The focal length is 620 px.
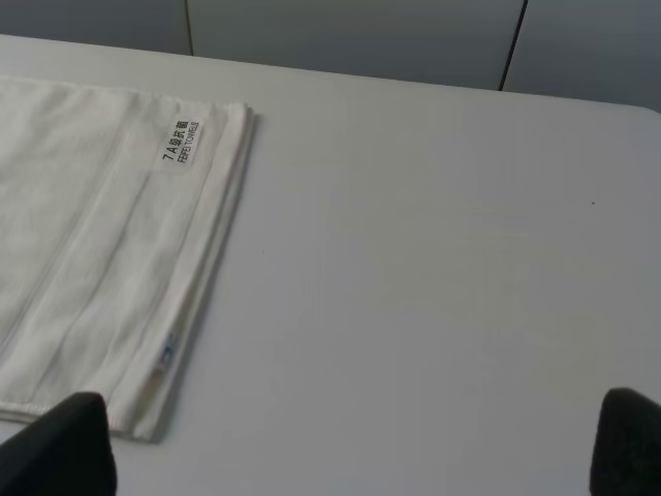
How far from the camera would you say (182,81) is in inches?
24.89

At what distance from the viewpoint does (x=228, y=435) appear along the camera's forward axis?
1.275 feet

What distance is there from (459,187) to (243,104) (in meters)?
0.219

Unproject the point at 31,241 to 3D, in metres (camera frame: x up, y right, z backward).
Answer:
(0.009, -0.225, -0.477)

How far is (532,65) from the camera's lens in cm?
75.9

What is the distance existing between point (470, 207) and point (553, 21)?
319mm

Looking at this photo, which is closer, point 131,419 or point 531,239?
point 131,419

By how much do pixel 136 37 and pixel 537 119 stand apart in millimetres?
497

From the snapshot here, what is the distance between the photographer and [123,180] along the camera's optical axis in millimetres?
526

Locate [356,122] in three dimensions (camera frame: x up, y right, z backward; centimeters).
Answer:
(12.7, 2.8, -60.6)

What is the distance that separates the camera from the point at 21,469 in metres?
0.089

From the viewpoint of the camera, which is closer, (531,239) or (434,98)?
(531,239)

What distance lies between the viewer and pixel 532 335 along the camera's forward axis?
17.80 inches

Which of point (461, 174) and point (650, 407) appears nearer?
point (650, 407)

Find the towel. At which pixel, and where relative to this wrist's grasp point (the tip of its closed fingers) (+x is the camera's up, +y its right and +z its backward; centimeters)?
[93,238], offset (4.2, -18.6, -36.3)

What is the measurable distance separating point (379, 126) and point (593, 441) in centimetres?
33.8

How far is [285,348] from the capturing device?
43.2cm

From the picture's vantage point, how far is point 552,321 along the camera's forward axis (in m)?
0.461
